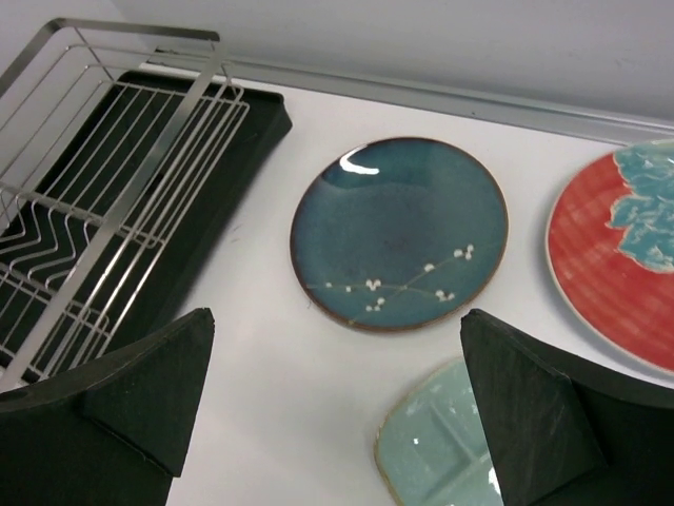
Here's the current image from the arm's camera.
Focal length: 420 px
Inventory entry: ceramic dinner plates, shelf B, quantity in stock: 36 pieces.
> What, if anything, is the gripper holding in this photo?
Nothing
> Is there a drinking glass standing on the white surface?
No
> Tell which is farther away: the dark teal plate at pixel (400, 233) or point (65, 30).
point (65, 30)
> Estimate the camera's range to point (457, 40).
46.2 cm
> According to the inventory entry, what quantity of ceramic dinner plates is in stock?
36 pieces
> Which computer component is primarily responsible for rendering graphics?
The graphics processing unit (GPU)
> How far does the camera sit from point (251, 79)?
60.0 cm
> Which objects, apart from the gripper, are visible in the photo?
Metal wire rack, black tray, three pieces of tableware
> Of point (388, 56) and point (468, 479), which has the smaller depth?
point (468, 479)
